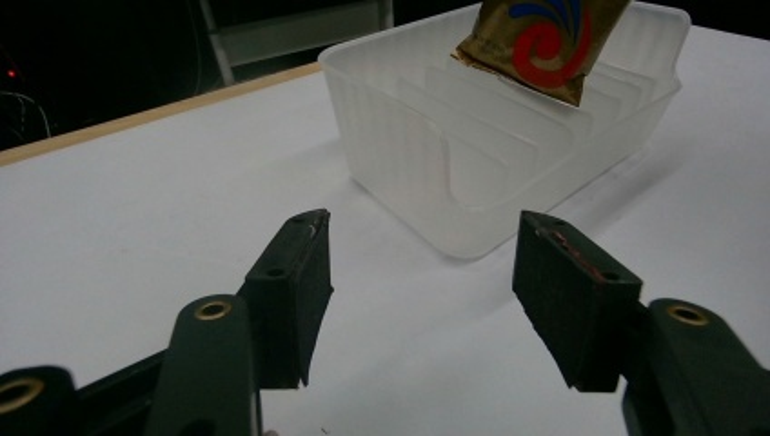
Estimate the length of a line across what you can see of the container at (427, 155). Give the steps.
Real size ≈ 24.9 cm
Opposite edges: (350, 168), (678, 73)
Size in the image = √((678 − 350)² + (168 − 73)²) = 341 px
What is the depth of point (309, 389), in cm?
18.7
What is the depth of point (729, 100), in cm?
36.5
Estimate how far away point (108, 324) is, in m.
0.218
